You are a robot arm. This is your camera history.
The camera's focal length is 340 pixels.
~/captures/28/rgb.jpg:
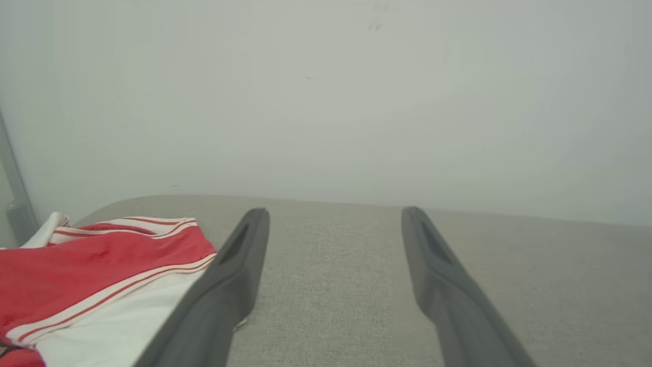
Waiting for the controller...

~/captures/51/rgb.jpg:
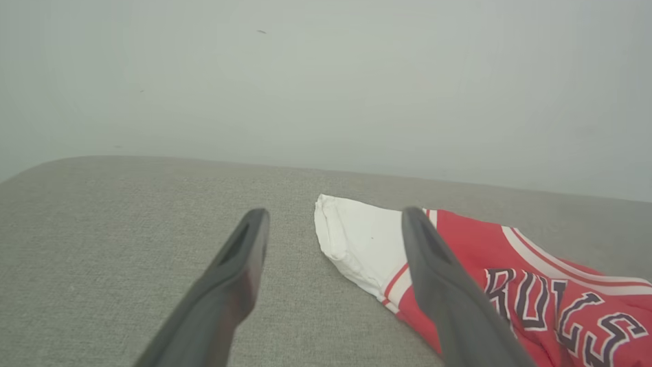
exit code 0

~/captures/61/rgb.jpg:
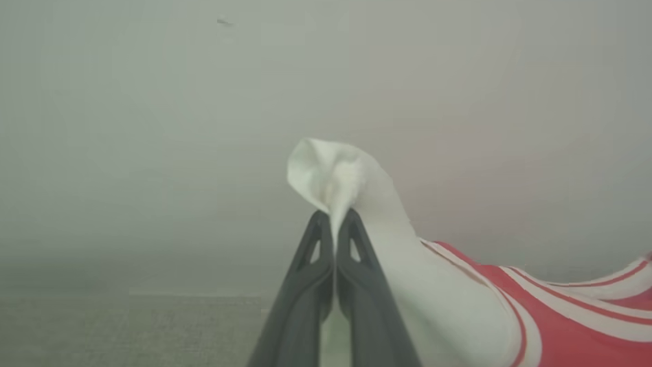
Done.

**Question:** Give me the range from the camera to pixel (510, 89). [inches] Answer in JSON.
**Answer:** {"estimate_in": 11.6}

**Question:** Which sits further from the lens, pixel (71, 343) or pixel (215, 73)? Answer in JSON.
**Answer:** {"estimate": "pixel (215, 73)"}

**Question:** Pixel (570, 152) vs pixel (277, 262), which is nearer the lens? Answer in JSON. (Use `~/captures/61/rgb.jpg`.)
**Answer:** {"estimate": "pixel (570, 152)"}

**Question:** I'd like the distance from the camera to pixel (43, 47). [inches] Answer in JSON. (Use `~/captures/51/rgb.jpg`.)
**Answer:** {"estimate_in": 22.3}

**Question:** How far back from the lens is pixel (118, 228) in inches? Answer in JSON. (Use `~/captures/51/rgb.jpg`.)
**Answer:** {"estimate_in": 12.7}

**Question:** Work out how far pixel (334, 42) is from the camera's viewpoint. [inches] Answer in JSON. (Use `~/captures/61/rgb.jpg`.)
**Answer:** {"estimate_in": 10.8}

